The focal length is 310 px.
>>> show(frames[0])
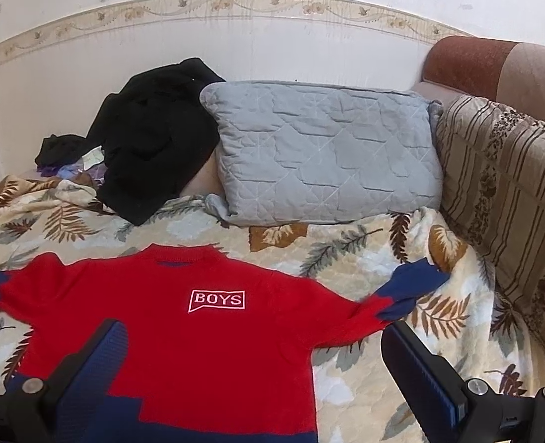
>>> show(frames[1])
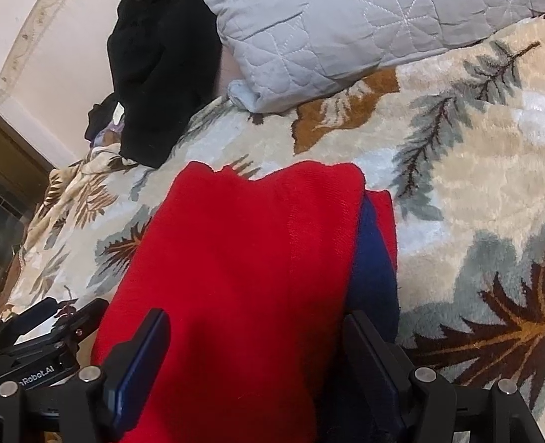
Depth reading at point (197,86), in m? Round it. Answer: 0.48 m
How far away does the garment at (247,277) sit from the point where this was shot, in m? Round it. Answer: 0.16 m
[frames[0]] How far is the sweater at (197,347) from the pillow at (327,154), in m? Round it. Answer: 0.49 m
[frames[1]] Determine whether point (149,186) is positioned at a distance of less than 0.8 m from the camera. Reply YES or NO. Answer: YES
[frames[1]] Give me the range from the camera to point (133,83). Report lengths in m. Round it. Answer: 0.48 m
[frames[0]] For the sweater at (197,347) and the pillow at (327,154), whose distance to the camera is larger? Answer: The pillow
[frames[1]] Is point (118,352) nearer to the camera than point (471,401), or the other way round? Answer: Point (471,401)
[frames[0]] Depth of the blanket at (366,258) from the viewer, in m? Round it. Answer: 0.57 m
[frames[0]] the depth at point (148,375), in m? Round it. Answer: 0.32 m
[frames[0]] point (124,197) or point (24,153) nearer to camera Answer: Point (124,197)
